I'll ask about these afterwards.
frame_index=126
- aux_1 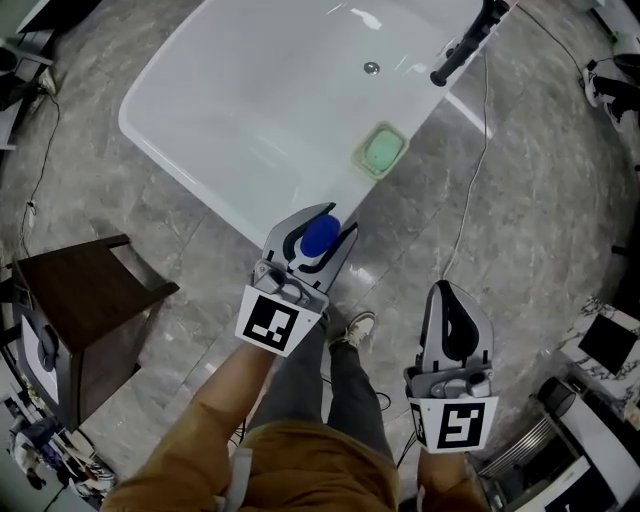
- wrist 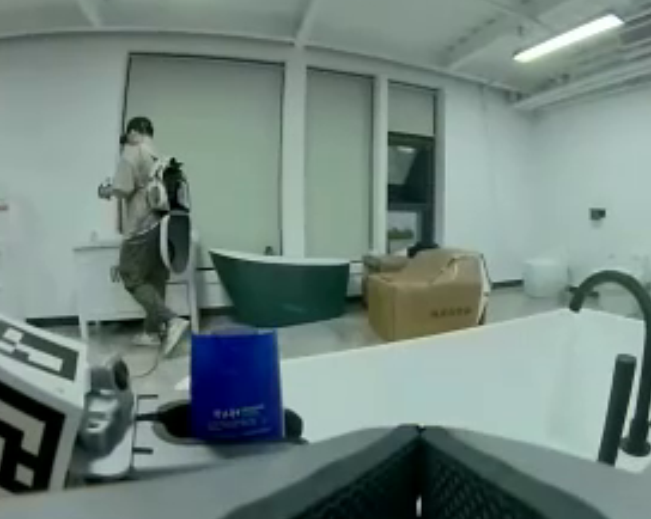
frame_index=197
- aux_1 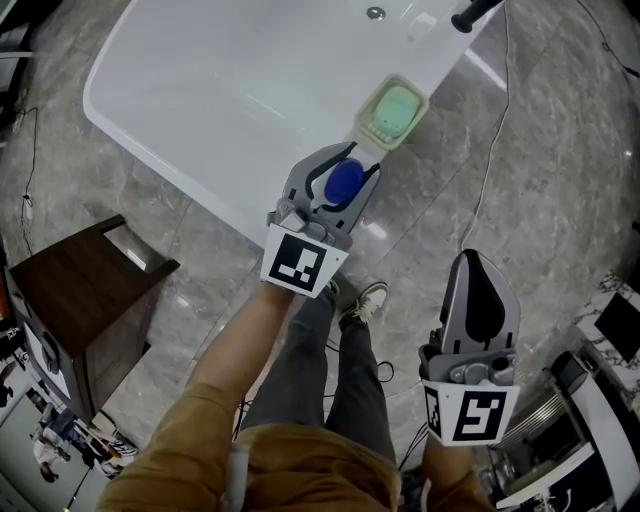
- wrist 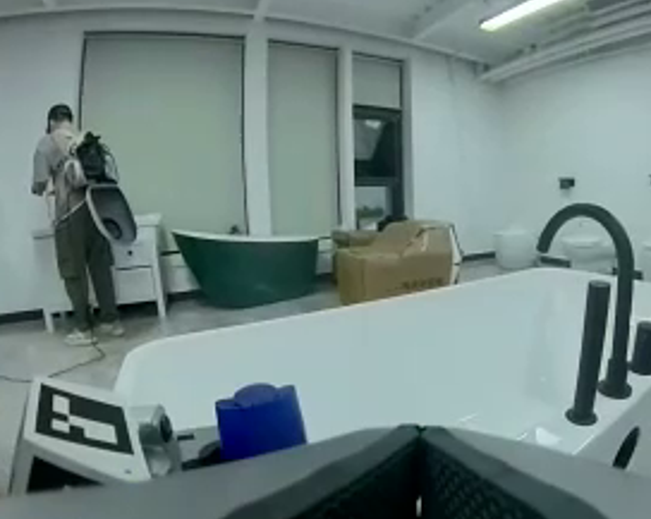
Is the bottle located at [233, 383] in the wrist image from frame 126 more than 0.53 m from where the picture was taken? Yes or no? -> No
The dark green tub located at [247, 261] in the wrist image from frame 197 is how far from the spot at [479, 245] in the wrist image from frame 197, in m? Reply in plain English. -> I get 3.17 m.
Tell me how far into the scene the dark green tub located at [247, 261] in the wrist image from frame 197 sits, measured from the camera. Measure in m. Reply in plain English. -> Its depth is about 3.08 m.
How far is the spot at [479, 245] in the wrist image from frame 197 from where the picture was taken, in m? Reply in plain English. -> Maybe 4.64 m.
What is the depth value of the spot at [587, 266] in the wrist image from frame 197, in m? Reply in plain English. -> Maybe 2.90 m.
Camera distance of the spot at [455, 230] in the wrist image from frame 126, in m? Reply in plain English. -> About 4.30 m.
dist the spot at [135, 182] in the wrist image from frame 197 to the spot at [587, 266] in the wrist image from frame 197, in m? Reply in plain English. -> approx 4.51 m
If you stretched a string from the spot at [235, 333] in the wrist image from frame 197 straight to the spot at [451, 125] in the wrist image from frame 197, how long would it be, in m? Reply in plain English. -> 4.28 m or so.
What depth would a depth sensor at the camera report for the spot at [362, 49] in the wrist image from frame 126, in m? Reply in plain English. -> Looks like 3.57 m.
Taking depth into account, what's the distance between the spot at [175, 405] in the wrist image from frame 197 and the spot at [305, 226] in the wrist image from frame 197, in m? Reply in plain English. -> approx 3.36 m
